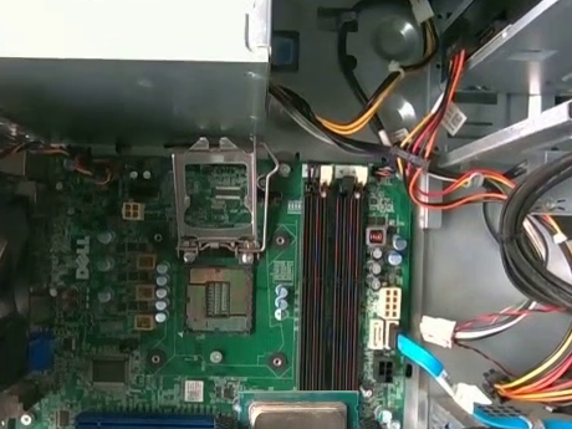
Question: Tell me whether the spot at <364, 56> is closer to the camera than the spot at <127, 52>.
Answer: No.

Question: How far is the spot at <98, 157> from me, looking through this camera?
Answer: Maybe 0.301 meters.

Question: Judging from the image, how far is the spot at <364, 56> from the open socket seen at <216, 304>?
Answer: roughly 0.182 meters

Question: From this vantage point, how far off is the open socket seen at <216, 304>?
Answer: Approximately 0.296 meters.

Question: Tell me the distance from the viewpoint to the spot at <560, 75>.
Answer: Estimated at 0.284 meters.

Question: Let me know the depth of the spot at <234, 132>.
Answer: Close to 0.269 meters.

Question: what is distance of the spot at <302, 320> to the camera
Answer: Depth: 0.296 meters.

